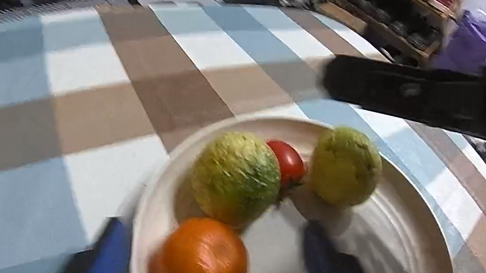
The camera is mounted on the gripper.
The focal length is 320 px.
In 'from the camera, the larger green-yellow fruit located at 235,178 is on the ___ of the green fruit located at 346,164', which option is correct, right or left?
left
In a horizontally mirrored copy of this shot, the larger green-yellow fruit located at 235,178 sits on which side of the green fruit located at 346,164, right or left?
right
